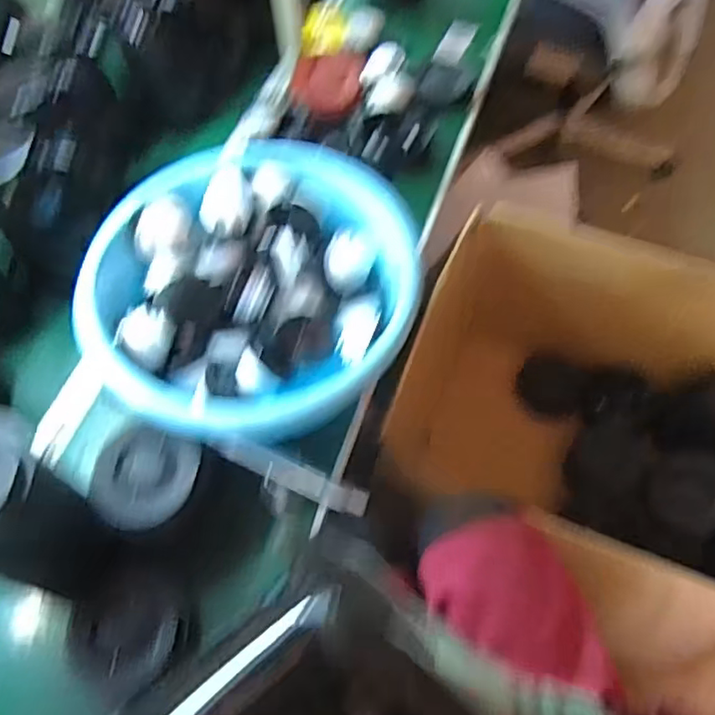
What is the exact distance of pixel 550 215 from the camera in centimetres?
123.5

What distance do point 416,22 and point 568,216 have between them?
477mm

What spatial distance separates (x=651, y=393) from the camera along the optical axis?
96.3 cm

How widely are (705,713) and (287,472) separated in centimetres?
51.2

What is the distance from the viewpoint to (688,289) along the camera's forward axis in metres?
0.92

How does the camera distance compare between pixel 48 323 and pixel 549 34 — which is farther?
pixel 549 34

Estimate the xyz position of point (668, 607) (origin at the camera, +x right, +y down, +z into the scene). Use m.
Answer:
(0.342, 0.274, 0.664)

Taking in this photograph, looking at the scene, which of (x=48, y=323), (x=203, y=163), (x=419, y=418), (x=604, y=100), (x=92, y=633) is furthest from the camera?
(x=604, y=100)

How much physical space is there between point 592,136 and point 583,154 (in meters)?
0.05

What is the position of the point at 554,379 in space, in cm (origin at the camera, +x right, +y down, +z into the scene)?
(34.1, 3.8, 104.4)

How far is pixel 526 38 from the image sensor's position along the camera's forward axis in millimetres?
1328

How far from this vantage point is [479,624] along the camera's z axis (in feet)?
1.74

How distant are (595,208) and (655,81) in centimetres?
38.5

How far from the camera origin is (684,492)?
90.3 cm

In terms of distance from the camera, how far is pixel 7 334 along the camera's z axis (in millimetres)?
717

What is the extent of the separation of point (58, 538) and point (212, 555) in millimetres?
152

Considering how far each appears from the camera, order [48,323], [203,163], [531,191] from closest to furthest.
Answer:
[48,323], [203,163], [531,191]

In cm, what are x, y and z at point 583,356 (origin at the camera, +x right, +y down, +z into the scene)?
(38.2, -0.2, 102.0)

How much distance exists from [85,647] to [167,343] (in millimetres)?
308

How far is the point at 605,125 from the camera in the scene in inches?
58.29

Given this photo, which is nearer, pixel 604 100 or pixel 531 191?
pixel 531 191

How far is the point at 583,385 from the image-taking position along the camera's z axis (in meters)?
1.02
